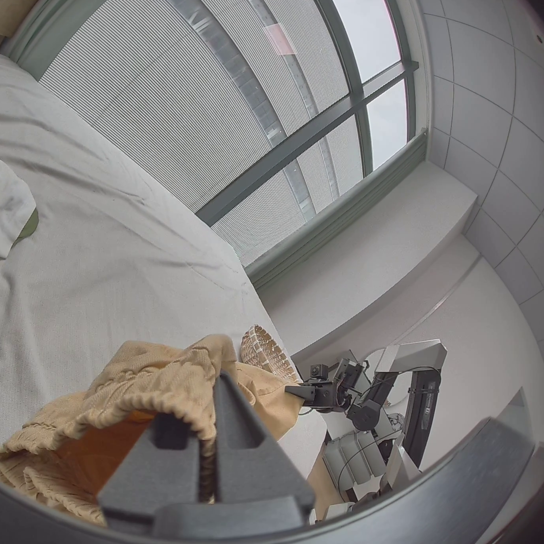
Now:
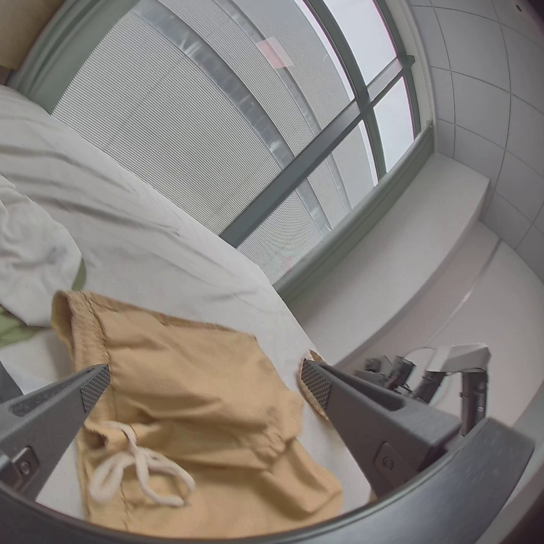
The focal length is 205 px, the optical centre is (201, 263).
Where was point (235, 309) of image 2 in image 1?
[185, 276]
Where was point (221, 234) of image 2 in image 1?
[198, 209]
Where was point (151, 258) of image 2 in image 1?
[105, 218]
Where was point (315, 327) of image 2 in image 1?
[284, 312]
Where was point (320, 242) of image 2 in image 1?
[296, 230]
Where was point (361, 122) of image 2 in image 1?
[352, 118]
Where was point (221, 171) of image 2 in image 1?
[202, 148]
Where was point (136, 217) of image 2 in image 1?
[101, 183]
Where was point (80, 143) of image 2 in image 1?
[62, 111]
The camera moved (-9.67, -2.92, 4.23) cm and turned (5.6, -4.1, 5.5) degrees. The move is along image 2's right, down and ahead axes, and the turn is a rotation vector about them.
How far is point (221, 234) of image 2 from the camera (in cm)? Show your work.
Match in image 1: (198, 209)
Lens distortion: small
With the camera's turn undone = (198, 209) rotated by (-5.6, 4.1, -5.5) degrees = (208, 230)
Shift in x = 208 - 221 = -13 px
Pixels from centre = 208 - 201 = 7 px
Depth = (focal length · move right - pixels from centre · move ahead) / shift = (205 · (-9.67) - 7 · 4.23) / (-13) = (-1982.35 - 29.61) / (-13) = -2011.96 / (-13) = 154.8 cm
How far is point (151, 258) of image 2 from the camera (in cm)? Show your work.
Match in image 1: (105, 218)
Lens distortion: too large to triangulate
Estimated depth ≈ 44.5 cm
